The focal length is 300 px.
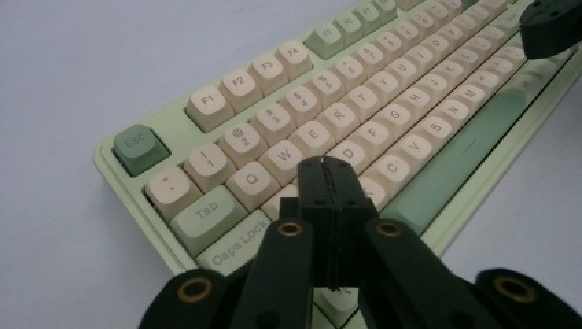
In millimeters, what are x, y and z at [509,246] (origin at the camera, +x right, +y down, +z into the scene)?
(112, 42, 151)

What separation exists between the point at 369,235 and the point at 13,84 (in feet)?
0.817

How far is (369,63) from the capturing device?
6.81 inches

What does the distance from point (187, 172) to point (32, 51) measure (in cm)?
18.3

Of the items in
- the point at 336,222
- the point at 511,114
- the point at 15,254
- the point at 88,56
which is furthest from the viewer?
the point at 88,56

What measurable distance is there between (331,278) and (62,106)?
0.666ft

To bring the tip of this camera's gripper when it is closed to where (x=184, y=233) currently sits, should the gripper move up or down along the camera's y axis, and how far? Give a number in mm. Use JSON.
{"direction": "down", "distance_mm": 19}

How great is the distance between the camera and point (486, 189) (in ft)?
0.475

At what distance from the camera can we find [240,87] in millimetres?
152

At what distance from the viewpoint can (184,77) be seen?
20.8cm

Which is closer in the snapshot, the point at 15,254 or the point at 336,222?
the point at 336,222

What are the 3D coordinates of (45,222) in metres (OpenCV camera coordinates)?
(-0.122, 0.029, 0.147)

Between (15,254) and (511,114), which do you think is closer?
(15,254)

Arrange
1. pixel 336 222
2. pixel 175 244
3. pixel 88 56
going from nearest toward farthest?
pixel 336 222
pixel 175 244
pixel 88 56

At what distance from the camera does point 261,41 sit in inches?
9.20

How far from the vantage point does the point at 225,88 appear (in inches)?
5.90

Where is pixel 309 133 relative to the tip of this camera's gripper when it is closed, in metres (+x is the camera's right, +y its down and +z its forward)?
(-0.001, -0.023, 0.032)

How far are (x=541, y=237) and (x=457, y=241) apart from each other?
46 mm

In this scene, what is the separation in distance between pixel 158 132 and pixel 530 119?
8.03 inches

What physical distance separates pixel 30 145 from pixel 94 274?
94 mm

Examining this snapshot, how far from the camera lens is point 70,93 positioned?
0.194 m

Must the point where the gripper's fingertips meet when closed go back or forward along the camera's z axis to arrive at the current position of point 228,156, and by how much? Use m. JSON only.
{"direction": "forward", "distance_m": 0.024}

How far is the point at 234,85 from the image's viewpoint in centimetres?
15.1

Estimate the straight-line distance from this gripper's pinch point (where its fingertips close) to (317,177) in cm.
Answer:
2.8

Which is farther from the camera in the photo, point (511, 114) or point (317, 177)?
point (511, 114)

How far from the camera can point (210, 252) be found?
113mm

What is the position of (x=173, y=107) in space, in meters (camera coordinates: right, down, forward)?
(-0.060, -0.029, 0.152)
